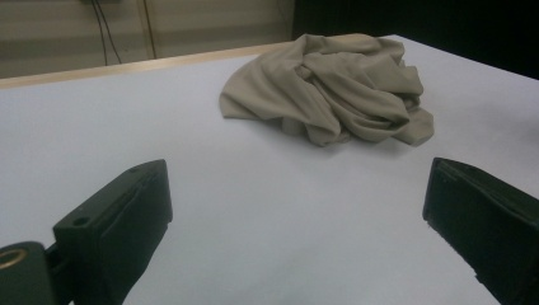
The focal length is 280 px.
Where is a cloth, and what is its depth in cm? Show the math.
Pixel: (331, 89)
Opposite edges: (223, 90), (422, 90)
Apparent span = 422 - 223 = 199 px
Real span ≈ 22.4 cm
Depth = focal length × real span / apparent span = 280 × 22.4 / 199 = 31.5 cm
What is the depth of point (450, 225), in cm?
8.1
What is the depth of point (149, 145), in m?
0.263
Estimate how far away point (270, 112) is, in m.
0.288
